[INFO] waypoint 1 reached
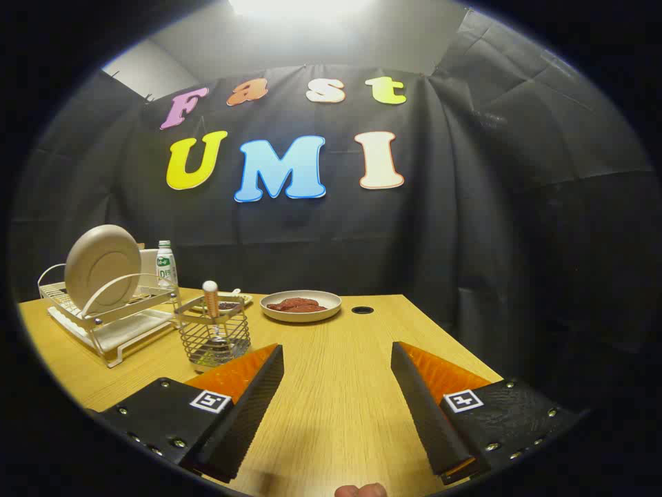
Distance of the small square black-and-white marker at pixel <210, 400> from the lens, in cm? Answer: about 5.9 cm
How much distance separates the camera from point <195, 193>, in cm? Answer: about 78.8 cm
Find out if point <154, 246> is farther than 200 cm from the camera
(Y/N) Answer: N
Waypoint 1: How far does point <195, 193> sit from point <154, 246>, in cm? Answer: about 32.4 cm
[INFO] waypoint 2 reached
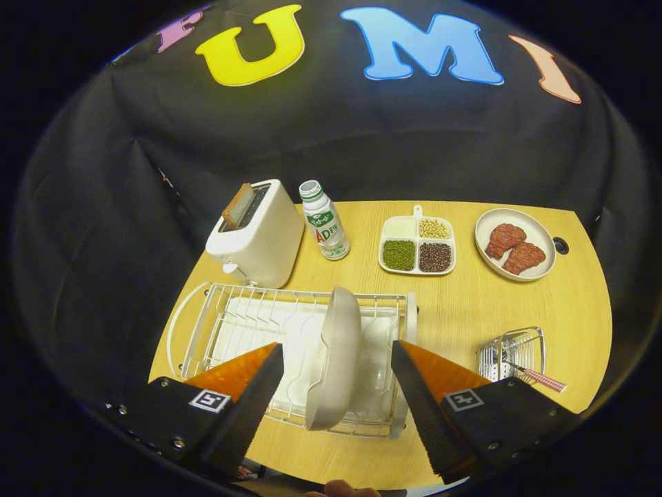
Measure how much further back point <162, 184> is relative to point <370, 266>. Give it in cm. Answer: about 21.8 cm
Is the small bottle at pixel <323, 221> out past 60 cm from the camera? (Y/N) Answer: N
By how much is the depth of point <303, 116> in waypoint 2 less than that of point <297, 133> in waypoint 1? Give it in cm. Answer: 34.7 cm
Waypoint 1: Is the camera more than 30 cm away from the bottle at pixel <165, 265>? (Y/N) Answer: Y
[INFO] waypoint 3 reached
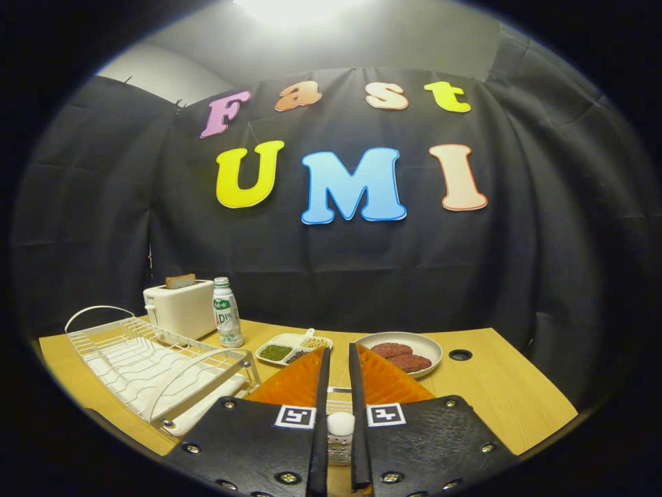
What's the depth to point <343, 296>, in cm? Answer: about 69.8 cm
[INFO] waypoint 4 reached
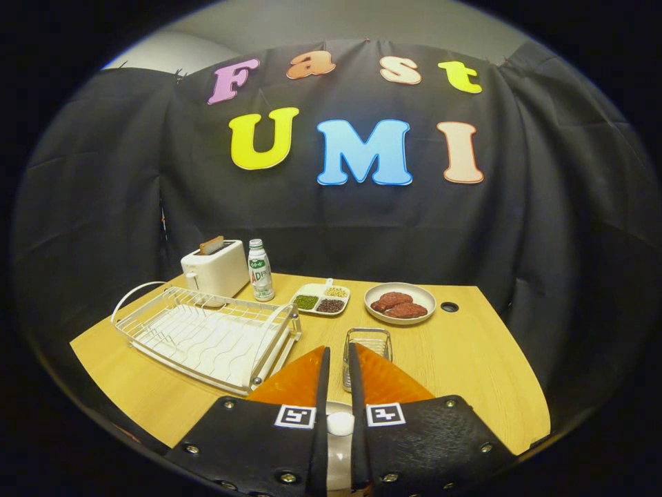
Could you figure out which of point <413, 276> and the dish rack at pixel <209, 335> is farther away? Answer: point <413, 276>
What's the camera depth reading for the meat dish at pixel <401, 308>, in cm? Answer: about 52.7 cm
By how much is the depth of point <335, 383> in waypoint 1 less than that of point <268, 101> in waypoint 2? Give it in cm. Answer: 20.2 cm
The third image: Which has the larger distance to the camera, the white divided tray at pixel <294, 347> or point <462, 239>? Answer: point <462, 239>
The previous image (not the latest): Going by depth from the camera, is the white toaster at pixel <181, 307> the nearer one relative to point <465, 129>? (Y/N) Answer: Y
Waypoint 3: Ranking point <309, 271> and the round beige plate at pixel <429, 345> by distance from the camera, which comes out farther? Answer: point <309, 271>
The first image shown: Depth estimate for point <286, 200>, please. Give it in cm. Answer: about 80.5 cm
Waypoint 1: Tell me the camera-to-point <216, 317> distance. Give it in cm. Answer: about 23.6 cm
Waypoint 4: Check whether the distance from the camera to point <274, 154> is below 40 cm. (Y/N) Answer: N
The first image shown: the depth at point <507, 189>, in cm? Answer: about 53.6 cm
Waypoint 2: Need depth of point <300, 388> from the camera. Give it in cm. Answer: about 30.3 cm
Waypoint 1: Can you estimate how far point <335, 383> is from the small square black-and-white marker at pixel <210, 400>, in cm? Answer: about 21.6 cm
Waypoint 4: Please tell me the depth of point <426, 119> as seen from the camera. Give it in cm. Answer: about 67.8 cm
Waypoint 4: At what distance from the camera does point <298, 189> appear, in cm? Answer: about 80.4 cm
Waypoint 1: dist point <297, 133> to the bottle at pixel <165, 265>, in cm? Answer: about 74.3 cm
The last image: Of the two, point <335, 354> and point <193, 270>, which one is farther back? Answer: point <193, 270>
